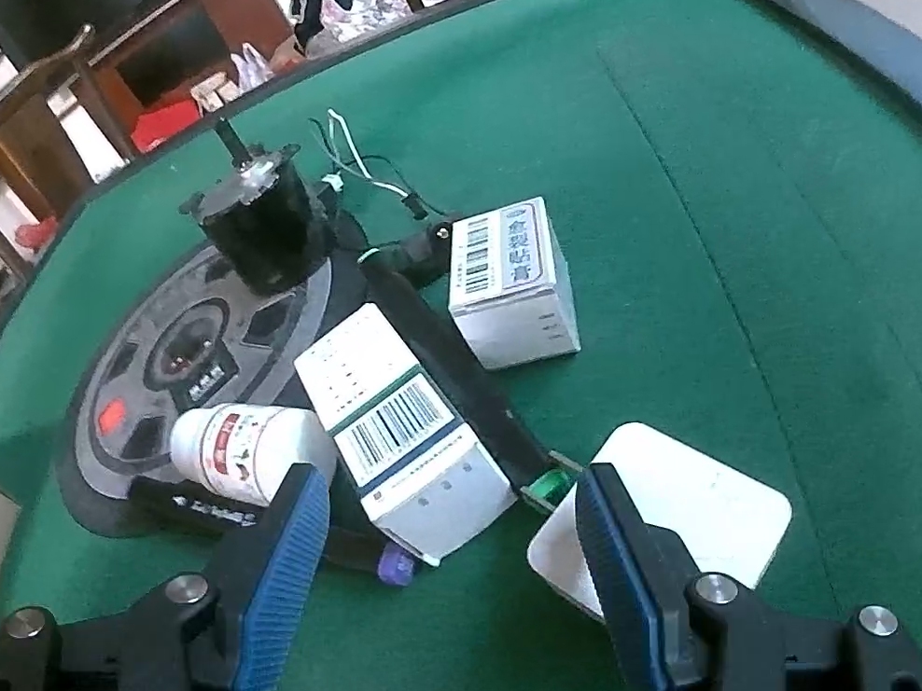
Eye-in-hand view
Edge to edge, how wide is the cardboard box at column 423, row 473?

About 3.3 centimeters, judging by the image.

